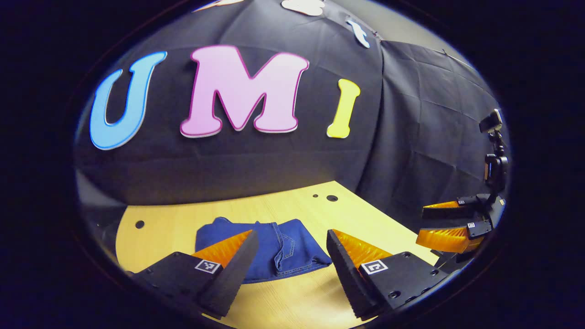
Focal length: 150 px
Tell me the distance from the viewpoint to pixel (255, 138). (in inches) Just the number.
15.9
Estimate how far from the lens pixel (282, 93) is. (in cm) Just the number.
35.9
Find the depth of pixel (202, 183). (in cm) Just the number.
40.5
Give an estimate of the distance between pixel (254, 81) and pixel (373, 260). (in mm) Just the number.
424
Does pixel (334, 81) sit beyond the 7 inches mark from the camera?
Yes
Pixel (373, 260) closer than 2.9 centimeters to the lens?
No
